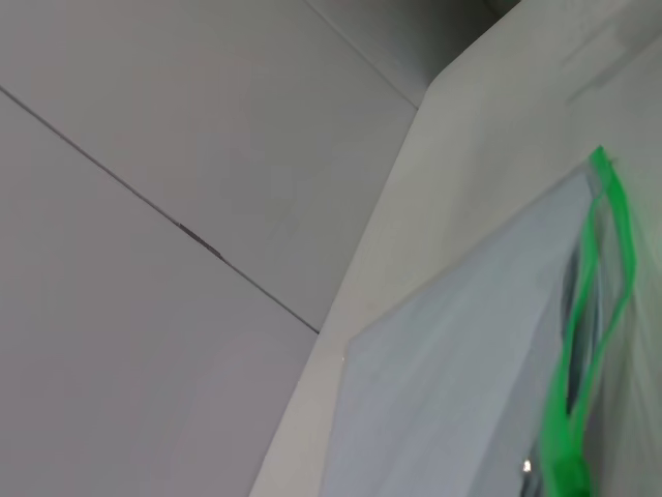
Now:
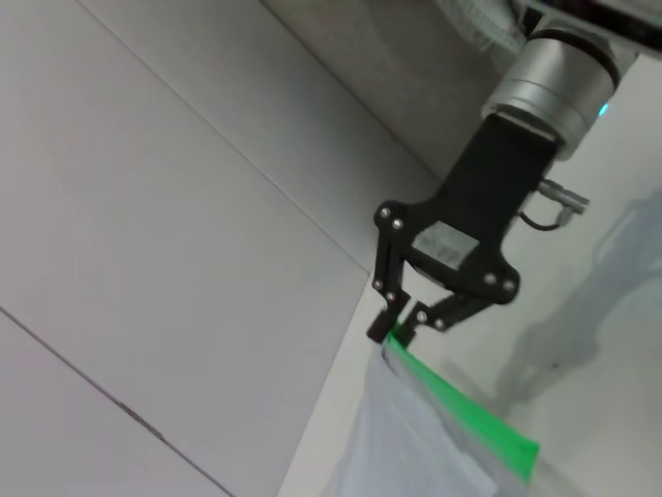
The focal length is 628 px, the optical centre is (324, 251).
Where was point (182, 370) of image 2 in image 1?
[235, 197]
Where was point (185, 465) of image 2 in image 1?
[243, 281]
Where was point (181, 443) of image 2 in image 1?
[238, 262]
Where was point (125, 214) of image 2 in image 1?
[169, 43]
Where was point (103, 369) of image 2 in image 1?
[162, 193]
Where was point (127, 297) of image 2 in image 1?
[178, 126]
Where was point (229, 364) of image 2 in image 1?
[279, 194]
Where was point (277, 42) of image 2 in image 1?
out of view
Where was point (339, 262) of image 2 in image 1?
[386, 96]
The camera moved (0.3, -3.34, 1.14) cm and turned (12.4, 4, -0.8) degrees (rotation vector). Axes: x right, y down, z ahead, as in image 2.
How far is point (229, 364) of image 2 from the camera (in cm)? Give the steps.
In image 1: (279, 194)
Lens distortion: small
With the camera's turn undone = (279, 194) rotated by (-12.4, -4, 0.8) degrees = (234, 330)
Disparity in y = 330 - 364 = -34 px
Pixels from centre = 330 - 251 = 79 px
Depth = (focal length * move down - pixels from centre * move ahead) / disparity = (628 * (-3.34) - 79 * 1.14) / (-34) = (-2097.52 - 90.06) / (-34) = -2187.58 / (-34) = 64.3 cm
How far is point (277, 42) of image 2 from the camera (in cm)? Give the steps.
In image 1: out of view, so can't triangulate
Depth ≈ 99.2 cm
